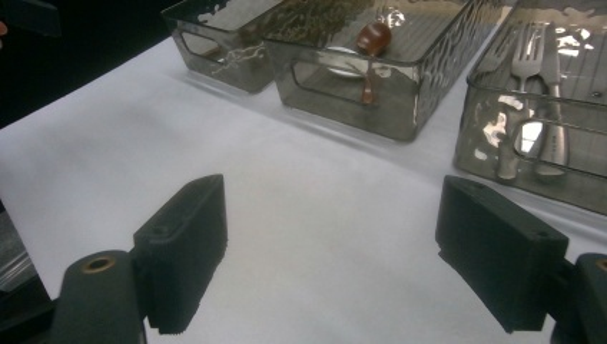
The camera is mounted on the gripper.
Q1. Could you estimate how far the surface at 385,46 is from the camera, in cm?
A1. roughly 36.6 cm

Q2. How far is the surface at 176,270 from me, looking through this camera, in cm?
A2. roughly 6.4 cm

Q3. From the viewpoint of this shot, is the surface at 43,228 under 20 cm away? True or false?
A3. false

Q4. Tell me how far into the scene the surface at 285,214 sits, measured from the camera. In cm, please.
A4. roughly 24.3 cm

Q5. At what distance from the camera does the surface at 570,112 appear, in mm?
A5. roughly 164 mm

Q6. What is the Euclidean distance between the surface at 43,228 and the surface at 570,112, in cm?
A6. roughly 40.7 cm

